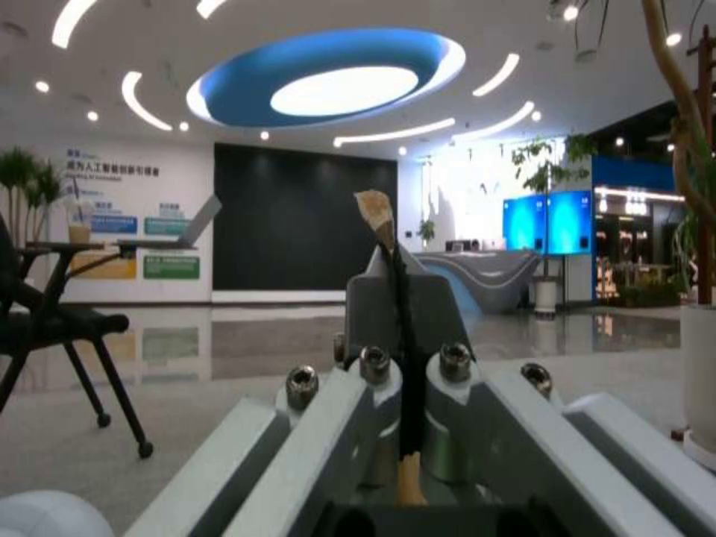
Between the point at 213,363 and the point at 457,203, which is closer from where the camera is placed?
the point at 213,363

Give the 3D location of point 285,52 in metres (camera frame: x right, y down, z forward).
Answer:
(-0.969, -2.046, 4.600)

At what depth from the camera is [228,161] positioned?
649.5cm

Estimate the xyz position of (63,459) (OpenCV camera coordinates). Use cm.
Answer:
(-122.6, 60.3, 146.4)

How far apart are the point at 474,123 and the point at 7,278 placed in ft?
19.61

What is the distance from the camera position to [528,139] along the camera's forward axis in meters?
6.24

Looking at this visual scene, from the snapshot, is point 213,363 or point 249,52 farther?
point 249,52

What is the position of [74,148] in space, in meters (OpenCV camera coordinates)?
(-4.818, -1.480, 5.995)

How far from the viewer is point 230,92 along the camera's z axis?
5.33 metres

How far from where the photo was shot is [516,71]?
15.734ft

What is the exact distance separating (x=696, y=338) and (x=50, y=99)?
773.8cm

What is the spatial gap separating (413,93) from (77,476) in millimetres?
4974

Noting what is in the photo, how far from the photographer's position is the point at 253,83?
16.896 ft

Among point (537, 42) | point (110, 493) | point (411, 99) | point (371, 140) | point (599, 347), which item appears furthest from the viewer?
point (371, 140)

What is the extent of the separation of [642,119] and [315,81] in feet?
17.25

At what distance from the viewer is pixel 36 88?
5.31 m

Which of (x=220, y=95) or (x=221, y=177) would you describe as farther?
(x=221, y=177)

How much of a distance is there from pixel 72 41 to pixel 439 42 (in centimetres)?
458.8

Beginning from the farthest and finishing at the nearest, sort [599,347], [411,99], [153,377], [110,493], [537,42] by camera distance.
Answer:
[411,99] → [537,42] → [599,347] → [153,377] → [110,493]

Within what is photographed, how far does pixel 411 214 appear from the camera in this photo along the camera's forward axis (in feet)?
22.24

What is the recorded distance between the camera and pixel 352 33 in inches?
168.91

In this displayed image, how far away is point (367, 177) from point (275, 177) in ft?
5.60

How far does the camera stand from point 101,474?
135.2cm
